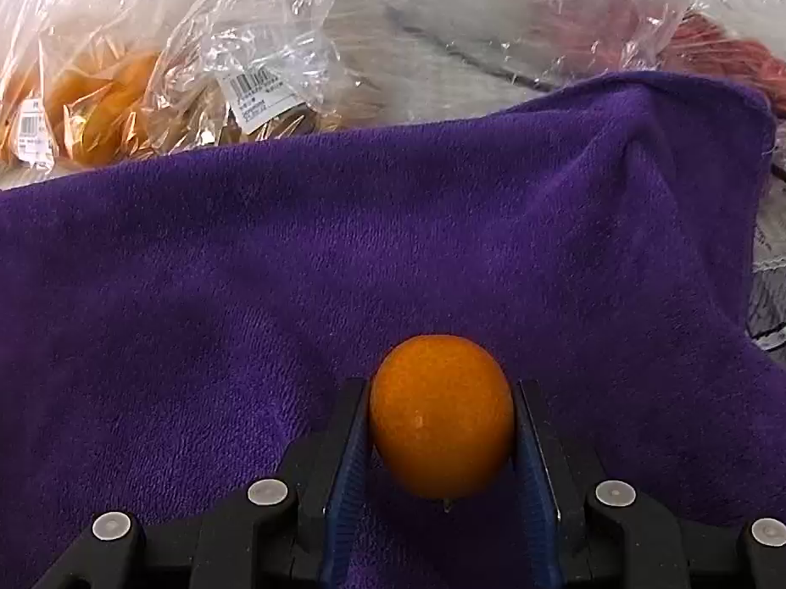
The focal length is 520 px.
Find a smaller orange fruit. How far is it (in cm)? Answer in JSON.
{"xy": [443, 420], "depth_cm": 9.9}
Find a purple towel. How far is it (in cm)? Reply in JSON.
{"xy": [160, 321], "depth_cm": 16.2}
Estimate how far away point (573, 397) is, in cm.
13.6
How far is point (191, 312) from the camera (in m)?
0.16
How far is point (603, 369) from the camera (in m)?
0.14
